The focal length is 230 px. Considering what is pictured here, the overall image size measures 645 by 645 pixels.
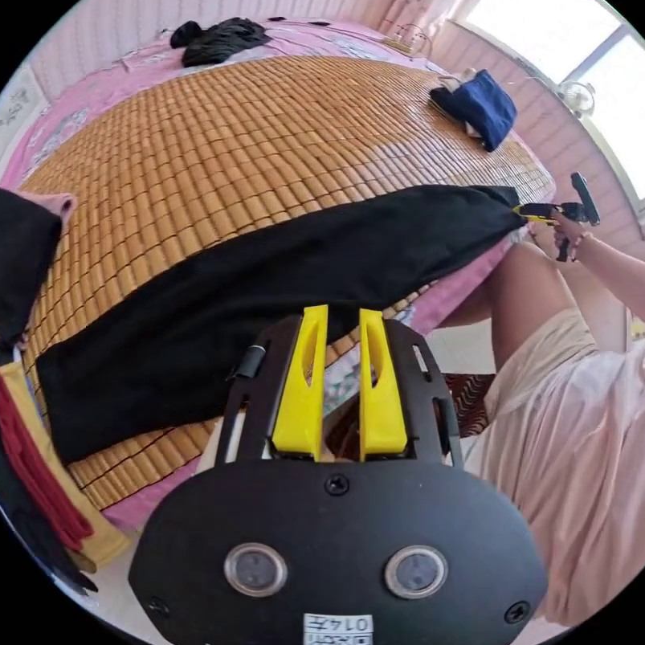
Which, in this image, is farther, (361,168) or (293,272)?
(361,168)

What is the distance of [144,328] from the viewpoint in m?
0.231

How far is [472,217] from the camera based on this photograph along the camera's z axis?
0.367 meters

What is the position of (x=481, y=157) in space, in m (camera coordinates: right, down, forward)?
(0.494, -0.522, 0.476)

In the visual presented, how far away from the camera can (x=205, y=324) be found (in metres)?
0.249

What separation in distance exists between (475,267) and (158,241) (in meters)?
0.566

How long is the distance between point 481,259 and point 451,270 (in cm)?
12.8

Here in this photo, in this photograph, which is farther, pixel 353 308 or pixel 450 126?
pixel 450 126

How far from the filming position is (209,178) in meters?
0.301

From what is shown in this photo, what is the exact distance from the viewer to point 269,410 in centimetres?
7.2

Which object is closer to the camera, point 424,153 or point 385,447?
point 385,447

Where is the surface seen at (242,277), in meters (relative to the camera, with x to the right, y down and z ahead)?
(-0.099, -0.054, 0.267)

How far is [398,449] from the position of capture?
0.200 ft

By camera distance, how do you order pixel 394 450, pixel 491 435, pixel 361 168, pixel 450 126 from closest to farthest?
1. pixel 394 450
2. pixel 491 435
3. pixel 361 168
4. pixel 450 126

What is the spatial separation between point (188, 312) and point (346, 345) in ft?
0.658

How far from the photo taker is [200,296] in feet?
0.820

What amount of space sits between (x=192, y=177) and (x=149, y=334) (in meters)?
0.261

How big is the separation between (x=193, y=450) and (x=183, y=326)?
0.150m

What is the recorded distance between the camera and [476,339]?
102.6 centimetres

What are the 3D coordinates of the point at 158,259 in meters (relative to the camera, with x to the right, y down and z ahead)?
(-0.229, -0.082, 0.262)

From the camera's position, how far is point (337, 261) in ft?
0.972

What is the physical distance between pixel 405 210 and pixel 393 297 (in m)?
0.160

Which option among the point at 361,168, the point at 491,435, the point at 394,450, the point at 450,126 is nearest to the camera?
the point at 394,450
